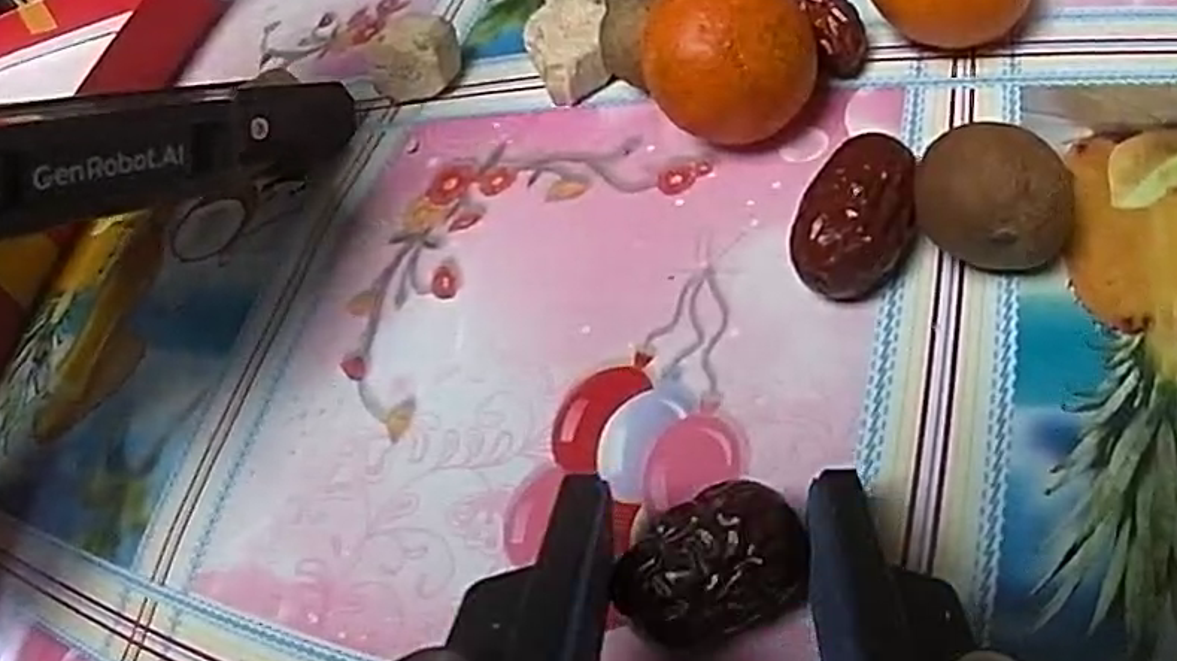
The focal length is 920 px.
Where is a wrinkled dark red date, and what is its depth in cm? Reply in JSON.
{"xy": [715, 563], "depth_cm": 11.7}
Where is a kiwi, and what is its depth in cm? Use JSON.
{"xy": [994, 194], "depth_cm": 13.3}
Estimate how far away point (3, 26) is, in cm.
34.7
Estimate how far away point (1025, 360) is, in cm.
13.5
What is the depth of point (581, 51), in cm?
20.0
